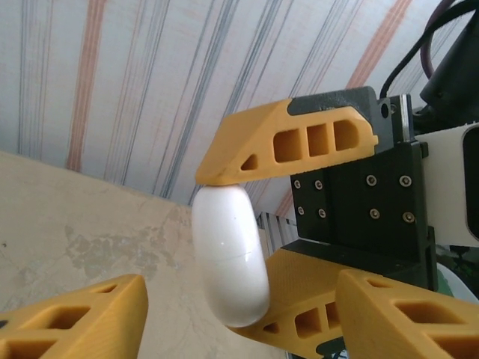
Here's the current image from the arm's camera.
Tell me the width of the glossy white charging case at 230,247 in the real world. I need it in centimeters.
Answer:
1.8 cm
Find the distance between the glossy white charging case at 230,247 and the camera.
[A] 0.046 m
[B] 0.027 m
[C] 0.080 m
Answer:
[C] 0.080 m
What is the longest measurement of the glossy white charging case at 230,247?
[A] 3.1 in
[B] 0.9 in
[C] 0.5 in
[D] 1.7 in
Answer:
[D] 1.7 in
